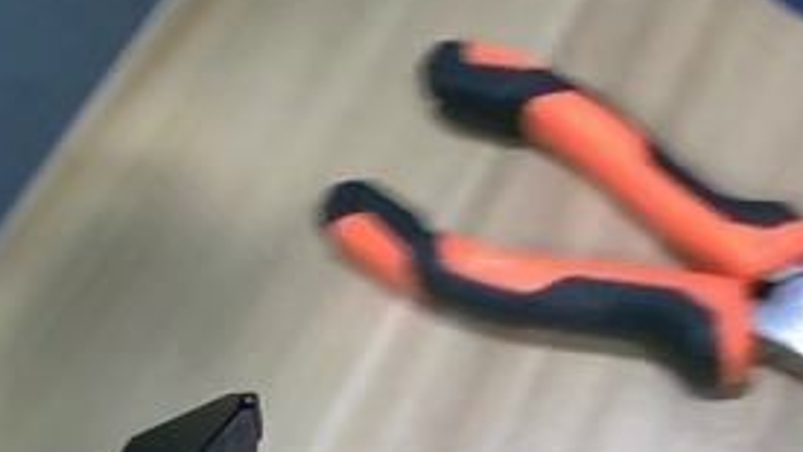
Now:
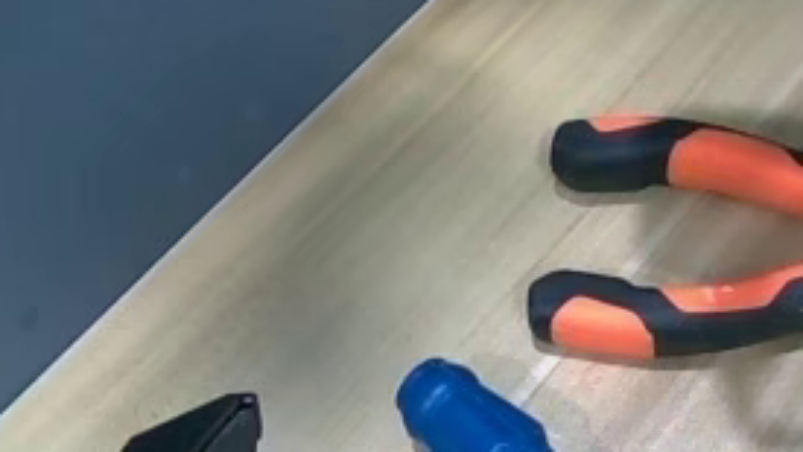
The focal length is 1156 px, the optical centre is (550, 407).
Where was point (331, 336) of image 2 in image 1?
out of view
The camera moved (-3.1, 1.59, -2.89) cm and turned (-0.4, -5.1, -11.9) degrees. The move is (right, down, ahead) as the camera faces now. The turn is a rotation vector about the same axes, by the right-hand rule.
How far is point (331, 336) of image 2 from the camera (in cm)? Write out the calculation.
Same point in image 1: out of view, so can't triangulate
Estimated depth ≈ 27.3 cm
